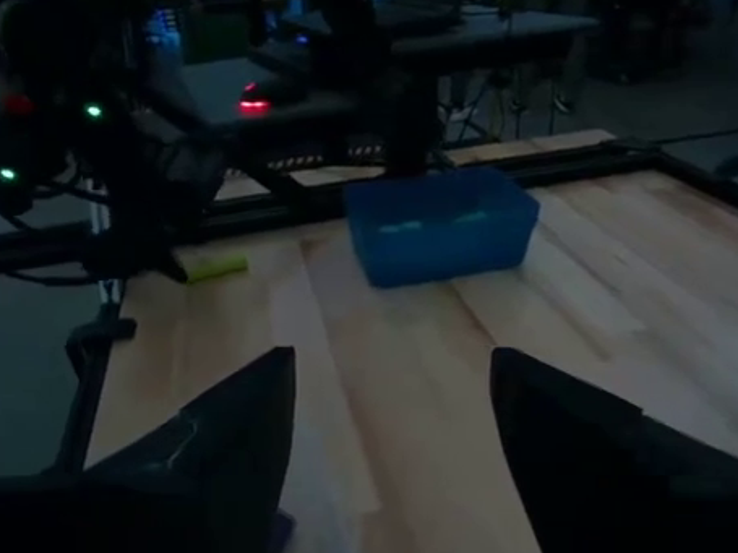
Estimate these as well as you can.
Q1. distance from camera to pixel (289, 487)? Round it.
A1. About 35 cm

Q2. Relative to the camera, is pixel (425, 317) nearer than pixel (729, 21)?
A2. Yep

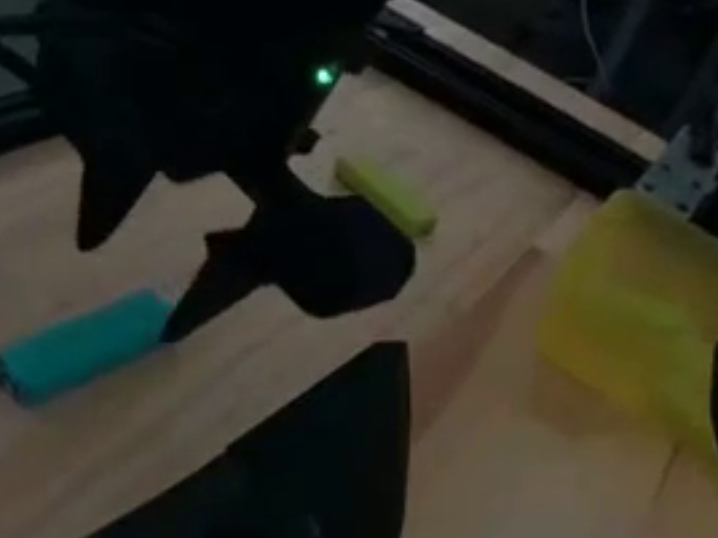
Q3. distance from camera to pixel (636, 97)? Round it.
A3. About 289 cm

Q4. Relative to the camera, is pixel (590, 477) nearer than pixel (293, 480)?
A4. Nope

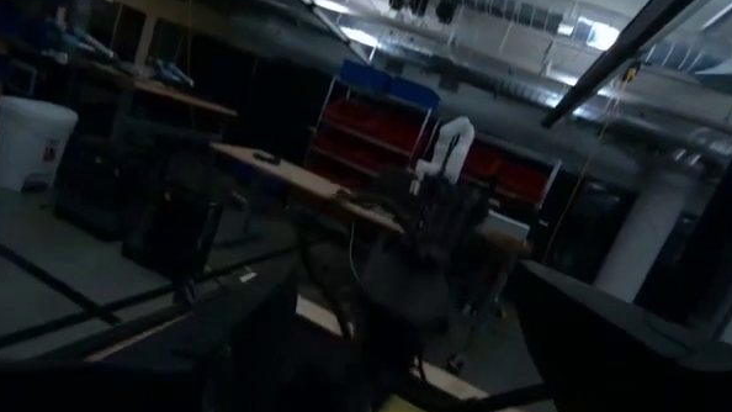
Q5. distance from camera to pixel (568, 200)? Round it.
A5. About 421 cm

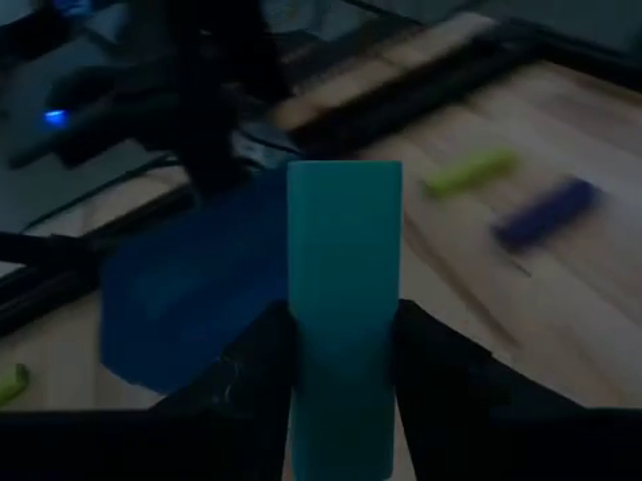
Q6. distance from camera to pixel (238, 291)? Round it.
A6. About 30 cm

